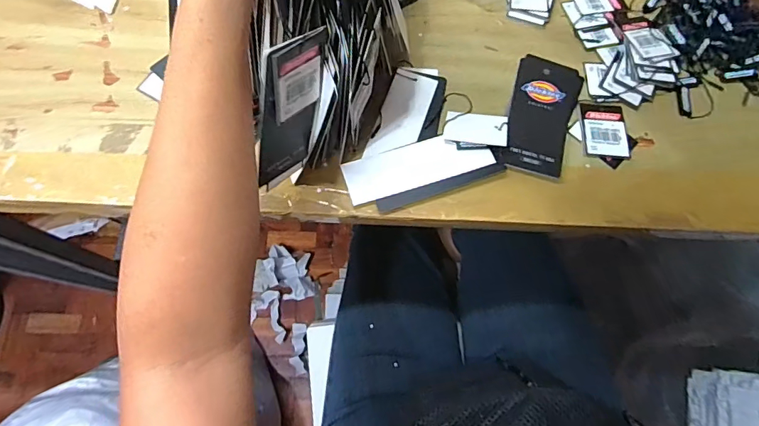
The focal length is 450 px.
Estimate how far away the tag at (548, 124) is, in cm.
38.9
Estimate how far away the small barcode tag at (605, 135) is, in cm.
39.0
